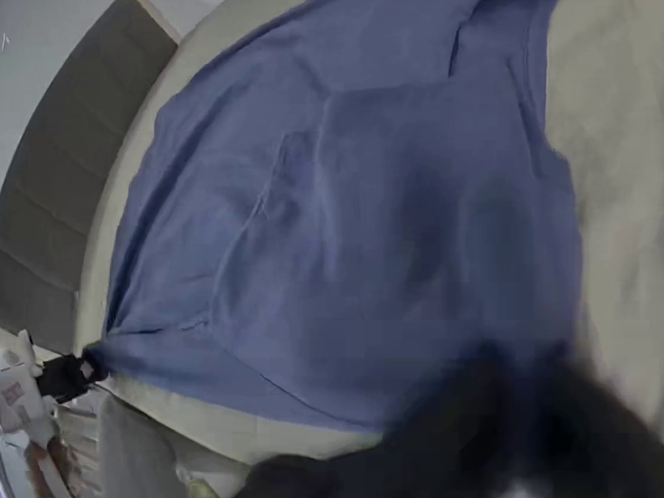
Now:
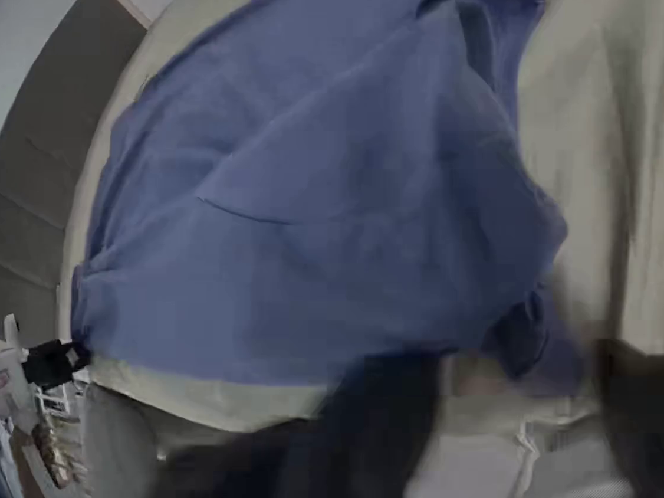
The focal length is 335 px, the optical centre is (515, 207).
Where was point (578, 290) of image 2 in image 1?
[639, 373]
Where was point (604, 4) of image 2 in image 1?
[659, 68]
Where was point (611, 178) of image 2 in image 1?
out of view
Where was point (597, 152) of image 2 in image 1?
[659, 235]
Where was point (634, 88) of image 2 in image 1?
out of view
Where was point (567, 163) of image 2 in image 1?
[631, 246]
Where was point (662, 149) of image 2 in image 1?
out of view
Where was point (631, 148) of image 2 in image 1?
out of view
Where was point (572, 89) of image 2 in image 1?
[633, 166]
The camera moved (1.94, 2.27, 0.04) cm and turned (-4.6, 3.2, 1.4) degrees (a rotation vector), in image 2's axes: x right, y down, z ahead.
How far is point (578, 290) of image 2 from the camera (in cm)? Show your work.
In image 1: (639, 373)
Lens distortion: too large to triangulate
Estimated depth ≈ 12.1 cm
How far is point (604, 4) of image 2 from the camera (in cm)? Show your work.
In image 1: (659, 68)
Lens distortion: too large to triangulate
Estimated depth ≈ 16.9 cm
